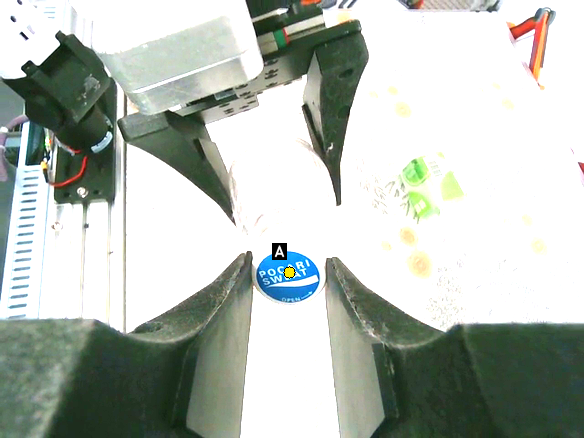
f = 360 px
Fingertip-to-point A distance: 0.6 inches.
